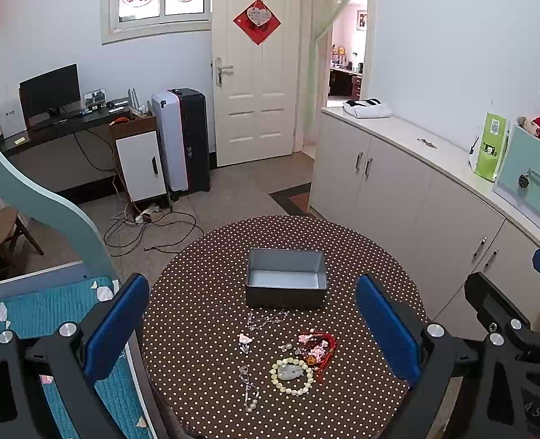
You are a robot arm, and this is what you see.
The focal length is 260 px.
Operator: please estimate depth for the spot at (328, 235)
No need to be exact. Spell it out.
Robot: Sixty-six centimetres
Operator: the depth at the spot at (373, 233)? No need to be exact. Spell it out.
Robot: One hundred thirty-seven centimetres
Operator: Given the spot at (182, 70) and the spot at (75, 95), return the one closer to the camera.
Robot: The spot at (75, 95)
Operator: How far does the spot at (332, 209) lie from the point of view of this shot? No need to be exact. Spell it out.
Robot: One hundred sixty-three centimetres
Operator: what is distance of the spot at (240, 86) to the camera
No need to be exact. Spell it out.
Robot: Two hundred seven centimetres
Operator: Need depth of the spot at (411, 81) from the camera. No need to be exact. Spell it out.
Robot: One hundred twenty-eight centimetres
